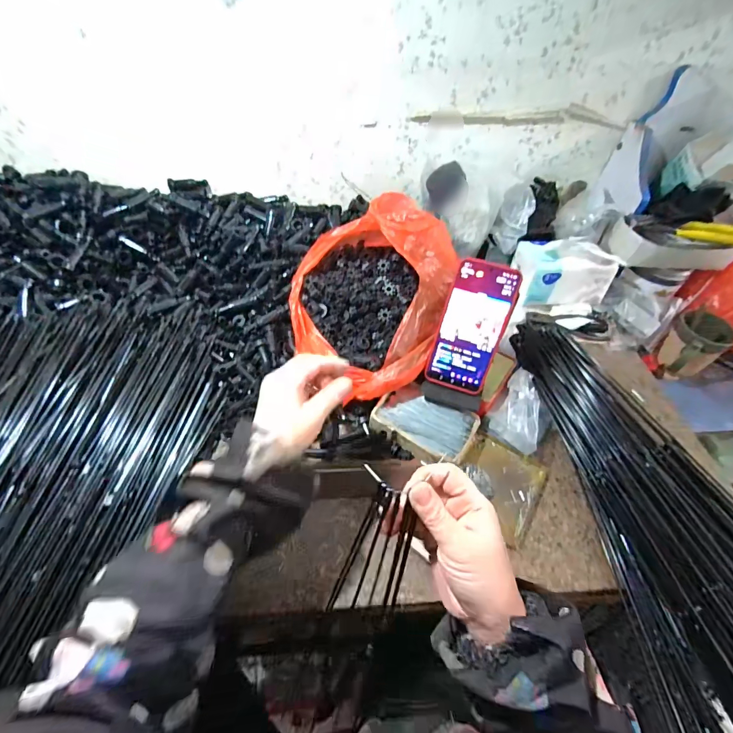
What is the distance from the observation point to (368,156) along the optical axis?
2.192ft

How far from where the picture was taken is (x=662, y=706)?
346 millimetres

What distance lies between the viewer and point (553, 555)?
431 mm

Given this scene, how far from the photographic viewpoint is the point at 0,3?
48.6cm

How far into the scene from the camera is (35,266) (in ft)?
1.901

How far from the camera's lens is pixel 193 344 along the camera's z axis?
1.726 feet

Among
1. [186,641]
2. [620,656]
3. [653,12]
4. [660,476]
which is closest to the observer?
[186,641]

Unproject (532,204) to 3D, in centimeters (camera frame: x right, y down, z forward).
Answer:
(28.2, -27.6, 63.3)

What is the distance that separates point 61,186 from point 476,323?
2.308 ft

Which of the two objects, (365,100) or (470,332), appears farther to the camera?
(365,100)

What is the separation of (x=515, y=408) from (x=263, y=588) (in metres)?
0.373

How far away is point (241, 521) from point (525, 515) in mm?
337

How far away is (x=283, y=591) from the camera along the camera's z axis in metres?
0.395

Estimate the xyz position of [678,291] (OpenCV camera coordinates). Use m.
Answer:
(0.580, -0.139, 0.692)

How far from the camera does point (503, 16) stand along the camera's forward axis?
538mm

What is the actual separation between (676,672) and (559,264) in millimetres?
522

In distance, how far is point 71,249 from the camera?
1.984 ft

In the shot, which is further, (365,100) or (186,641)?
(365,100)

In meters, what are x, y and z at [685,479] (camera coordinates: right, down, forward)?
(0.395, 0.140, 0.461)

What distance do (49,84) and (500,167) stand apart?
0.745 m

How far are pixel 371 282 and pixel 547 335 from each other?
28.0 cm

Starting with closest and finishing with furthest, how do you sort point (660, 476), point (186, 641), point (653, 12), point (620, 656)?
point (186, 641), point (620, 656), point (660, 476), point (653, 12)
